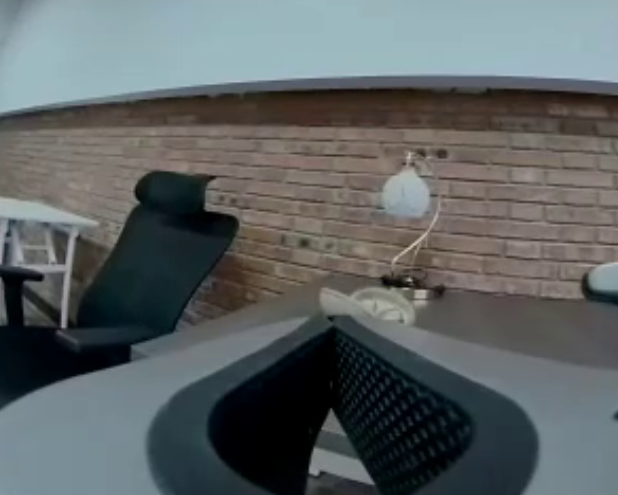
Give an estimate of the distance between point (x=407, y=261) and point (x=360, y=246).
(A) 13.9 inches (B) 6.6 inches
(B)
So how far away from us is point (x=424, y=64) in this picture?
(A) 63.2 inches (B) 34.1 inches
(B)
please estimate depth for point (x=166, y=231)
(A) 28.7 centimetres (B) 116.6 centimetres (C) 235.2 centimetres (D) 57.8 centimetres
(B)
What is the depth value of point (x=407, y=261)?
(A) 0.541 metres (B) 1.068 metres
(B)
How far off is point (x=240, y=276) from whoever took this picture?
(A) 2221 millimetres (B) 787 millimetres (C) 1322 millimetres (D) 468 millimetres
(C)
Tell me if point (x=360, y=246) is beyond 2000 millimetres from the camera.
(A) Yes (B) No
(B)
